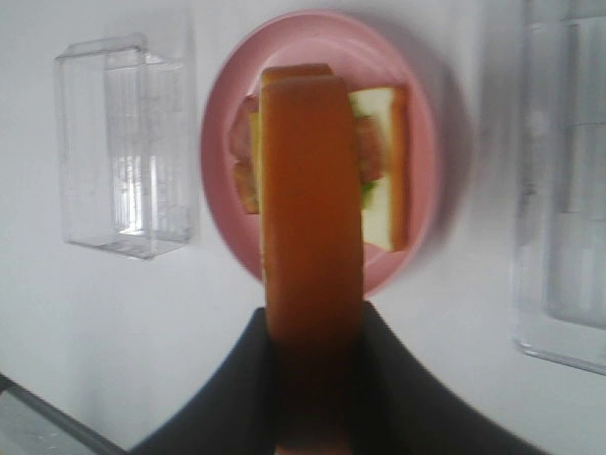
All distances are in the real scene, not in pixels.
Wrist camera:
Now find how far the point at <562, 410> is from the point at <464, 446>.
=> 28.6 centimeters
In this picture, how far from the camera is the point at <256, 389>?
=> 8.3 centimeters
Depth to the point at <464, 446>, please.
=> 6.6 centimeters
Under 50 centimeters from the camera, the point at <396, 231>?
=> yes
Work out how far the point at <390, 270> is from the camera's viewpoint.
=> 33.9 centimeters
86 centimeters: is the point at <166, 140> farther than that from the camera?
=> no
